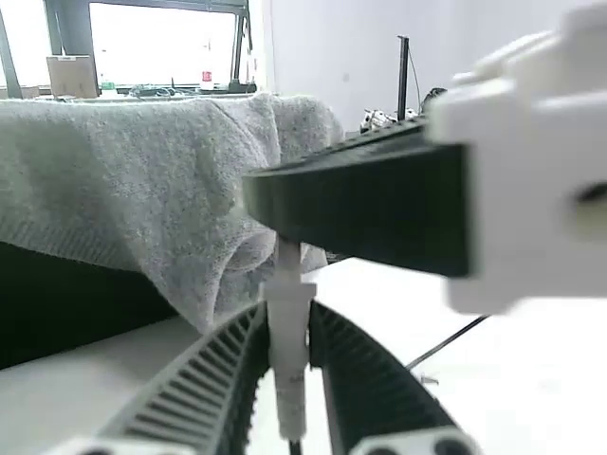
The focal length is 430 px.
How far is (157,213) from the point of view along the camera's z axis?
37.6 cm

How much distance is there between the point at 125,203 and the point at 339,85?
9.370ft

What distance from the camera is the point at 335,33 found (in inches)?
115.34

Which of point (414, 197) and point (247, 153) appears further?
point (247, 153)

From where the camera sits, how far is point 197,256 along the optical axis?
36.9 centimetres

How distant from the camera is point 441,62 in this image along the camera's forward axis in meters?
2.954

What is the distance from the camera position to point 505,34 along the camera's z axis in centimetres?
258.9

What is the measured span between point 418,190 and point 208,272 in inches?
12.23

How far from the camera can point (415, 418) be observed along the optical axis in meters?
0.084

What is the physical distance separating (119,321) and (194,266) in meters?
0.123

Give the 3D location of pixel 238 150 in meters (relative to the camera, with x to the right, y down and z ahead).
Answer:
(-0.054, -0.069, 0.404)

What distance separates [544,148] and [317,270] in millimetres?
463

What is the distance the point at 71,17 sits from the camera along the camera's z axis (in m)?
2.354

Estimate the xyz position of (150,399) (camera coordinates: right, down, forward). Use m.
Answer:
(-0.029, 0.036, 0.087)

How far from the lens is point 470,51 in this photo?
2784mm

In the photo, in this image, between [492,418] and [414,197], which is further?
[492,418]

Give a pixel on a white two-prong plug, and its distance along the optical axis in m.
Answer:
(286, 352), 0.119 m
